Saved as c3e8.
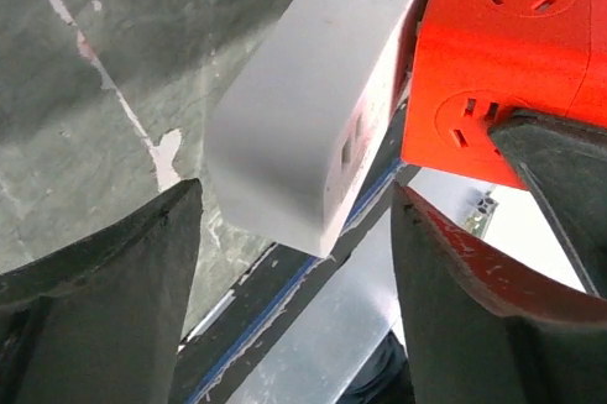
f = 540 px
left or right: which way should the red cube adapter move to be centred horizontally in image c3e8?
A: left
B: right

A

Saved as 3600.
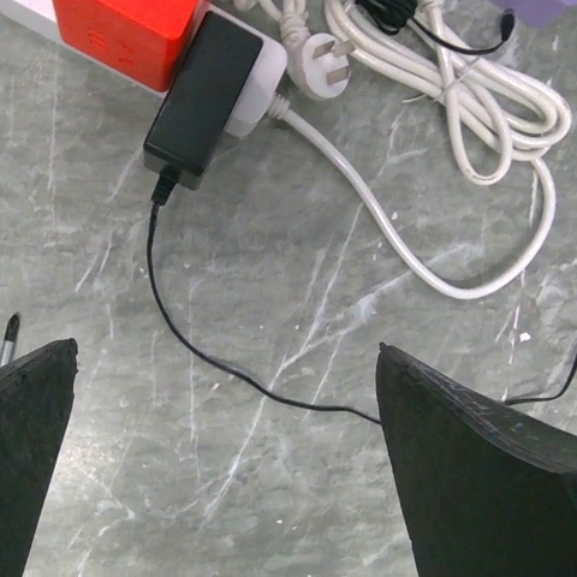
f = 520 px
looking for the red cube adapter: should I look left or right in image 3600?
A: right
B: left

B

